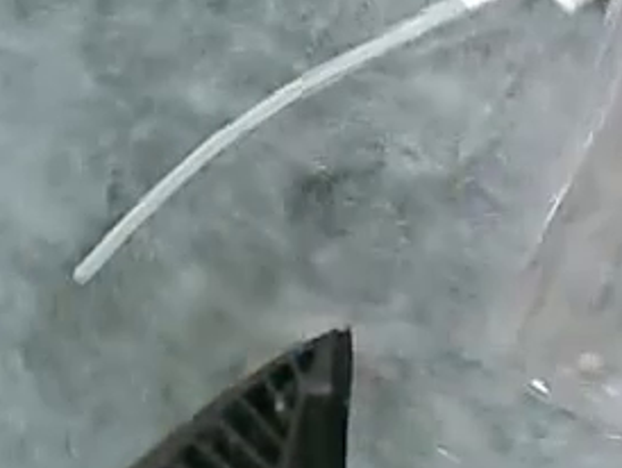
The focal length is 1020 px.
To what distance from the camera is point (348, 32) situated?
21.9cm

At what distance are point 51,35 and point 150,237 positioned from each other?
0.05m

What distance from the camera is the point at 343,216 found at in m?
0.22

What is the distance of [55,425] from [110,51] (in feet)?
0.27

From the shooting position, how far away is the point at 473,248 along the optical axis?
209 mm

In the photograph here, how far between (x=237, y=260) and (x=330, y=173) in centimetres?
2.7

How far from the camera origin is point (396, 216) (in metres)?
0.21

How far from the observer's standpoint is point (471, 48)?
21.1 centimetres

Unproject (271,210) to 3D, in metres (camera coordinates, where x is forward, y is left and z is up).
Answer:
(0.223, 0.008, 0.005)

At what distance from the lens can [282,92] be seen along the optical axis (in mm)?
223

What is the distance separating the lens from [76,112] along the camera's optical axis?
0.768 ft

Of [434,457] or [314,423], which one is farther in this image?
[434,457]

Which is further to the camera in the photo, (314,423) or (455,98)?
(455,98)

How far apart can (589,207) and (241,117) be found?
0.08m

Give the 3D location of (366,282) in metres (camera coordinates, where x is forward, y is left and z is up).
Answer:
(0.215, -0.012, -0.010)

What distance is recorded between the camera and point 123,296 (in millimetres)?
229

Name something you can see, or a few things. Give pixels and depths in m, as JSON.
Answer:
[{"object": "thin dip tube", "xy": [382, 44], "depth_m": 0.217}]
